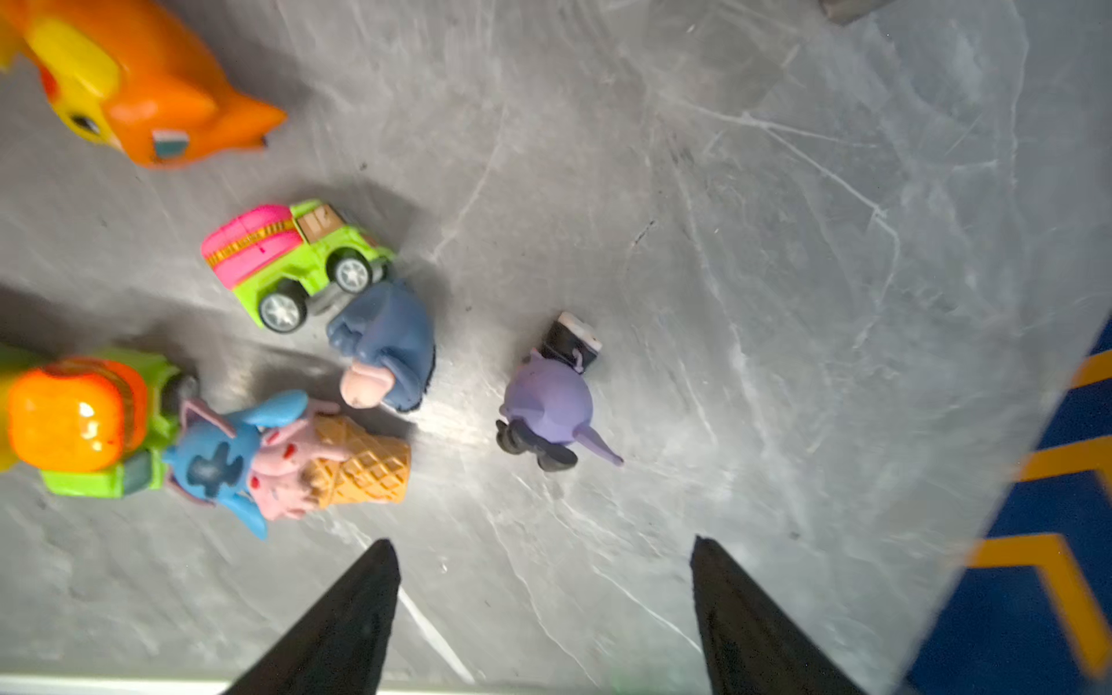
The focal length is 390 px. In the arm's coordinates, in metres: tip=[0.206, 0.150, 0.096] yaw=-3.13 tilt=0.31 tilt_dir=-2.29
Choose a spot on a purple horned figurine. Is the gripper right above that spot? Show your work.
Purple horned figurine: pixel (546, 409)
Spot straight below the gripper: (517, 451)
Offset right in the image ≈ 0.011 m
Offset up in the image ≈ 0.014 m
Image right, in the arm's axes = (cos(yaw), sin(yaw)) = (cos(-3.13), sin(-3.13)) = (-1.000, -0.012)
Image up, in the arm's axes = (-sin(yaw), cos(yaw)) = (0.012, -1.000)
Move = offset right * image right + offset up * image up = 0.011 * (-1.000, -0.012) + 0.014 * (0.012, -1.000) = (-0.011, -0.014) m
New position = tip + move = (0.206, 0.150) + (-0.011, -0.014) = (0.195, 0.136) m
Length of the move = sqrt((-0.011)^2 + (-0.014)^2) = 0.018 m
Lined up (within 0.02 m)? 0.018 < 0.02, so yes
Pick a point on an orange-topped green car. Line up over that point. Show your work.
Orange-topped green car: pixel (94, 409)
Spot straight below the gripper: (517, 451)
Offset right in the image ≈ -0.126 m
Offset up in the image ≈ 0.025 m
Image right, in the arm's axes = (cos(yaw), sin(yaw)) = (cos(-3.13), sin(-3.13)) = (-1.000, -0.012)
Image up, in the arm's axes = (-sin(yaw), cos(yaw)) = (0.012, -1.000)
Move = offset right * image right + offset up * image up = -0.126 * (-1.000, -0.012) + 0.025 * (0.012, -1.000) = (0.126, -0.023) m
New position = tip + move = (0.206, 0.150) + (0.126, -0.023) = (0.332, 0.127) m
Length of the move = sqrt(0.126^2 + (-0.023)^2) = 0.128 m
Already lined up (within 0.02 m)? 0.128 >= 0.02, so no
